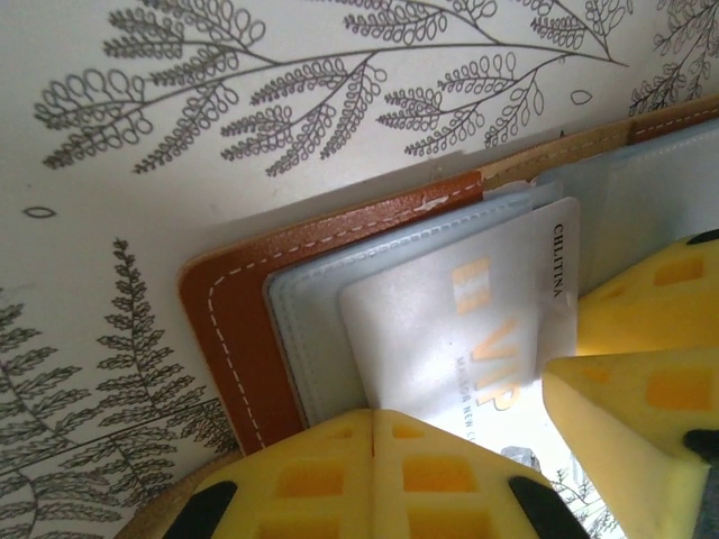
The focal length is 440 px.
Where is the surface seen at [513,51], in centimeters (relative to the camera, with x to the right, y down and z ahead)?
(2.9, -4.1, 8.2)

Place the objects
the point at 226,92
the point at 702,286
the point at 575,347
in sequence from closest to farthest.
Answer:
1. the point at 226,92
2. the point at 702,286
3. the point at 575,347

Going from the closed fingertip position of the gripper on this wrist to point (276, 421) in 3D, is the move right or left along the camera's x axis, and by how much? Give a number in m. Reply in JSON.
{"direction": "left", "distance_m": 0.018}

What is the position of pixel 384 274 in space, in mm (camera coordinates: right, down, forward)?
(4, 1, 81)

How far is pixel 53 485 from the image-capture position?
0.07m

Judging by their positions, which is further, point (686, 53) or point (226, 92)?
point (686, 53)

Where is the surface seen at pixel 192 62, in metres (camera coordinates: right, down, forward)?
(-0.023, -0.029, 0.060)

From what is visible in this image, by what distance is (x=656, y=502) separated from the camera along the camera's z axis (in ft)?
0.23

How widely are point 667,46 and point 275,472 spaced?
0.12m

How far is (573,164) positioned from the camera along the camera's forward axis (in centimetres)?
9.5

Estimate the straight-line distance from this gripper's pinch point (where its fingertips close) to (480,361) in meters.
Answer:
0.03

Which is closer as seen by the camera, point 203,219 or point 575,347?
point 203,219

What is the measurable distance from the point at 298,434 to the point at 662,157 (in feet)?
0.35

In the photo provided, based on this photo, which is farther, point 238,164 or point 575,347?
point 575,347

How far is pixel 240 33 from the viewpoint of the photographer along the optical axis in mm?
61

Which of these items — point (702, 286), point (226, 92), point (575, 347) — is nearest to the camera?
point (226, 92)

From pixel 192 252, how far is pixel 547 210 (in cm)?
7.1

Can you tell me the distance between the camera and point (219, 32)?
0.06 meters

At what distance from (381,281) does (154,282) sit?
3.8 centimetres

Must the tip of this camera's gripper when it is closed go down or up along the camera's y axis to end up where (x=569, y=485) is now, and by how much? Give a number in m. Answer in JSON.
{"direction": "down", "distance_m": 0.047}

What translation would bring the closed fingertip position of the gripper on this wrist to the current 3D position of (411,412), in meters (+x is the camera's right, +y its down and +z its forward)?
(0.009, -0.003, 0.003)

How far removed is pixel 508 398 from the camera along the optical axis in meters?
0.11

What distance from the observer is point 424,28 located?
0.238 ft

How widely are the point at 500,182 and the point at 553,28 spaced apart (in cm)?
3.1

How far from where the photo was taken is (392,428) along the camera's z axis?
0.266ft

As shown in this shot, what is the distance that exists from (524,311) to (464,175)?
1.47 inches

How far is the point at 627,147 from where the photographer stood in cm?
10.3
